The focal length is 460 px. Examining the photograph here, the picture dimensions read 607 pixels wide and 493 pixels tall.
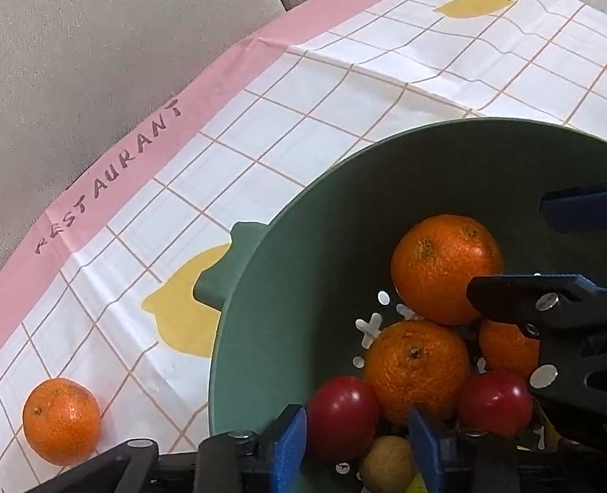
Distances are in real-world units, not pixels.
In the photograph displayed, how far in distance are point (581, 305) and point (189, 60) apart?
16.48 inches

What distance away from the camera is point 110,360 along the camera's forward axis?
9.57 inches

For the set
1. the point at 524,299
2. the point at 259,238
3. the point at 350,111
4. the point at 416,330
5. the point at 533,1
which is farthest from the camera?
the point at 533,1

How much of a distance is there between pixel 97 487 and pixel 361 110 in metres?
0.272

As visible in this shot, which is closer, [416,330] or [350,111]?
[416,330]

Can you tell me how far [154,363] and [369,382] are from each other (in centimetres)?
11.9

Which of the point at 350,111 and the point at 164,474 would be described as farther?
the point at 350,111

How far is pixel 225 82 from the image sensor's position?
36.1 centimetres

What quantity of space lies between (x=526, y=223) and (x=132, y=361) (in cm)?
21.2

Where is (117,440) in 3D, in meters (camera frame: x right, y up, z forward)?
(-0.102, -0.100, 0.217)

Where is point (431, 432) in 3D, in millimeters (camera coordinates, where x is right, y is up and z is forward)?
(32, -47, 106)

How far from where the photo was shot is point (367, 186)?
0.172 meters

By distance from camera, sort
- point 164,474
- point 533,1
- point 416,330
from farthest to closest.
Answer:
point 533,1 > point 416,330 > point 164,474

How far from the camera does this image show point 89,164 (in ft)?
1.290

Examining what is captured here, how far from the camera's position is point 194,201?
0.969 ft

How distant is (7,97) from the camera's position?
1.086 ft

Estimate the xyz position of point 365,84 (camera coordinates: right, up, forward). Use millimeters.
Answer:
(41, 114, 306)

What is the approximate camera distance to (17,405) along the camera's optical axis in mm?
252

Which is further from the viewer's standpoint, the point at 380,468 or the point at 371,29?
the point at 371,29

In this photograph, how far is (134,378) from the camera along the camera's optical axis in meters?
0.231

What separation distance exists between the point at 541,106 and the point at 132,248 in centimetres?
28.6

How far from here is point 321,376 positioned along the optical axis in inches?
7.43

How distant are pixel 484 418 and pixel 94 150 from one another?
1.277ft
